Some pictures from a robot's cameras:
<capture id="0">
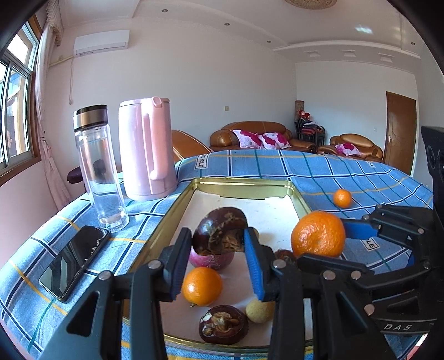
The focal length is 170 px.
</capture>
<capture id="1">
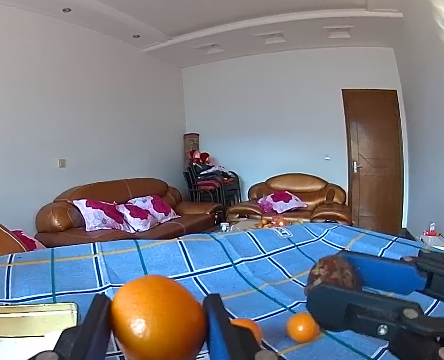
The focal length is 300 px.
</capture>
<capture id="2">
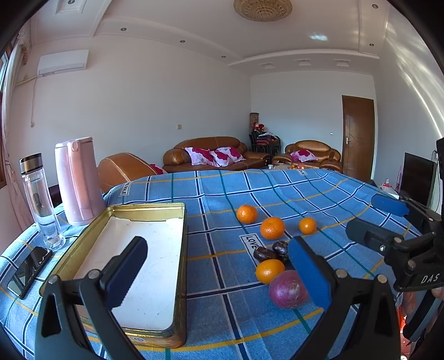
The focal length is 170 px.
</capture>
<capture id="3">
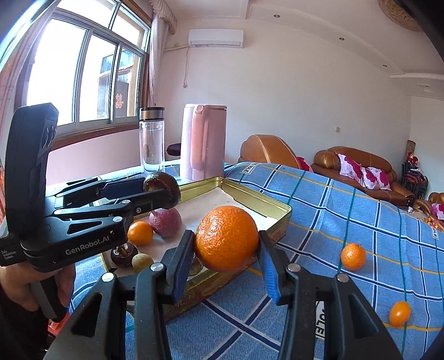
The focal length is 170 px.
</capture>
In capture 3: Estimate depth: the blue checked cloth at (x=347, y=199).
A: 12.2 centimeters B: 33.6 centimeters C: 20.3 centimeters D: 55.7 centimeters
B
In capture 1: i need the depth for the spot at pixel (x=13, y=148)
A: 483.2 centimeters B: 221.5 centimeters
B
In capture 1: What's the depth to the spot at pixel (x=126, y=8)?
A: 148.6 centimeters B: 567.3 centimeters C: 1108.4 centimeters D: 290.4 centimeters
D
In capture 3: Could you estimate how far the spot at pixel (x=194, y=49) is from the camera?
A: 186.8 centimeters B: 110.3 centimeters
A
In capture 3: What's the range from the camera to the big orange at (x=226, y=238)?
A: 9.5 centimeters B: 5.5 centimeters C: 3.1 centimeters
A
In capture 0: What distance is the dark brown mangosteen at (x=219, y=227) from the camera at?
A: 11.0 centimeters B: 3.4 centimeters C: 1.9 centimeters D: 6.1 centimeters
A
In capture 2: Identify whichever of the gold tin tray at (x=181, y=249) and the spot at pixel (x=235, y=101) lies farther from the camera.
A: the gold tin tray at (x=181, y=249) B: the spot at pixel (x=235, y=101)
B
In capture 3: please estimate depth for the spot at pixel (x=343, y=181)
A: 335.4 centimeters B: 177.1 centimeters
B
